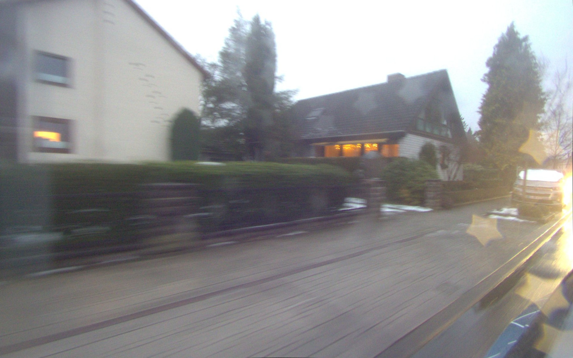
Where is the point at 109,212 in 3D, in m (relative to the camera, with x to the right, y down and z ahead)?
(-2.72, 0.56, 4.66)

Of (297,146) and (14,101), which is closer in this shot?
(14,101)

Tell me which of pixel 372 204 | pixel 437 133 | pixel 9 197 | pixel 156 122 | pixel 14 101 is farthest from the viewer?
pixel 437 133

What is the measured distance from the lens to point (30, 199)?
4.00m

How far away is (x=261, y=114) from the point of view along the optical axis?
865 inches

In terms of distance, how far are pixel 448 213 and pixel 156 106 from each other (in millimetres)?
14785

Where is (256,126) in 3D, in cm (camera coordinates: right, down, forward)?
(-227, -408, 2550)

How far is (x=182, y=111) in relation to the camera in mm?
15871

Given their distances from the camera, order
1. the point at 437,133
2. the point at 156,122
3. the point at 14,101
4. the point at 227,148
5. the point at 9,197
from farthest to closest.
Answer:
the point at 227,148 > the point at 437,133 > the point at 156,122 > the point at 14,101 > the point at 9,197

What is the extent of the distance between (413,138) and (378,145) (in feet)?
6.84

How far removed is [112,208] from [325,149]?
58.5ft

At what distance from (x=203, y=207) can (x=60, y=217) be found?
2184 millimetres

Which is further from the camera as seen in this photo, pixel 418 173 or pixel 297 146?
pixel 297 146

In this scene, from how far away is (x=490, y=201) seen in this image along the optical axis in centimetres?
1548

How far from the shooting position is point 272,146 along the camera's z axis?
18.9 meters

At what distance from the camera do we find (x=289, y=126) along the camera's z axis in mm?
22863

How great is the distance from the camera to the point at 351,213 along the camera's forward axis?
8101 mm

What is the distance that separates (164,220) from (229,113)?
773 inches

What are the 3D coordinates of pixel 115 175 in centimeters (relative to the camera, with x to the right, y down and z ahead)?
(-265, 1, 468)

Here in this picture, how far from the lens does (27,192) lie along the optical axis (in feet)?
13.0

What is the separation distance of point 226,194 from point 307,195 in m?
2.32

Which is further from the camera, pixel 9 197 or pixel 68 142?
pixel 68 142

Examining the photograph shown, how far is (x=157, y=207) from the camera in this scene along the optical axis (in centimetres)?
479
